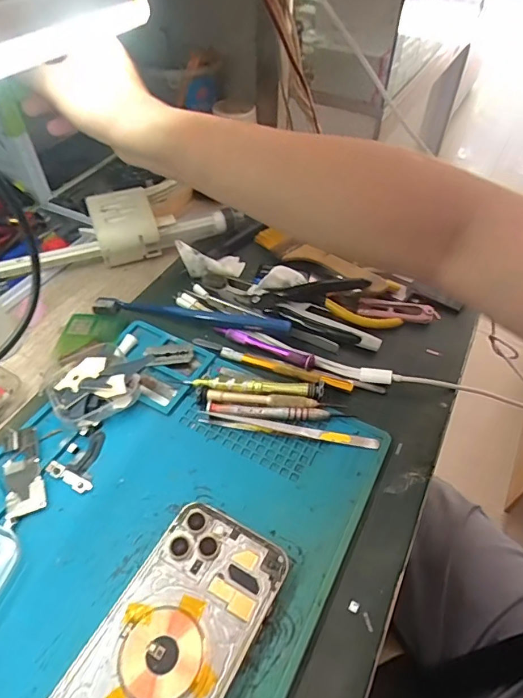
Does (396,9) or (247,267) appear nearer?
(247,267)

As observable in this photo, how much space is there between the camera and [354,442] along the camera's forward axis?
13.19 inches

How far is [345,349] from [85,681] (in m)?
0.29

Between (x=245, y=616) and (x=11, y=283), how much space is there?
1.235 feet

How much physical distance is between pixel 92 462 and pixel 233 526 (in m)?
0.11

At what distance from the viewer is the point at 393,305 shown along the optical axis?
42.6cm

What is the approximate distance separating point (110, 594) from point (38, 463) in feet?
0.35

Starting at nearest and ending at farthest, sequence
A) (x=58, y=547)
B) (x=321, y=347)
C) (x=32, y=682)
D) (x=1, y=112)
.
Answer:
(x=32, y=682) < (x=58, y=547) < (x=321, y=347) < (x=1, y=112)

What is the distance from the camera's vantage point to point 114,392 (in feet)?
1.13

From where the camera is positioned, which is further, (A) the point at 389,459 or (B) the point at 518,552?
(B) the point at 518,552

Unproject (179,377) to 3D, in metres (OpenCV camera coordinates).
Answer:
(-0.068, 0.024, 0.377)

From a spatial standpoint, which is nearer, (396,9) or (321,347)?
(321,347)

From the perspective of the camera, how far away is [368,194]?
1.087 feet

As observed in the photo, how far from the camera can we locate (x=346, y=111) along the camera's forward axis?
107.7cm

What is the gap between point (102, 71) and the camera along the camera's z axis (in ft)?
1.06

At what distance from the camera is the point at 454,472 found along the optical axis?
3.533 feet

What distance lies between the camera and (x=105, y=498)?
31.0 centimetres

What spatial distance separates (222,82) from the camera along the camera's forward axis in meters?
0.57

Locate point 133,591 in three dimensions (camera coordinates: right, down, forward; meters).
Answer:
(-0.075, 0.142, 0.267)

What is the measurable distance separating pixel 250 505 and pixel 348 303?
0.21m

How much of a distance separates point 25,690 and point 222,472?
0.16 m

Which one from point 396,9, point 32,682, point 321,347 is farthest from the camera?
point 396,9

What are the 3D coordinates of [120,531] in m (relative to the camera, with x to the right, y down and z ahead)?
(-0.092, 0.119, 0.296)
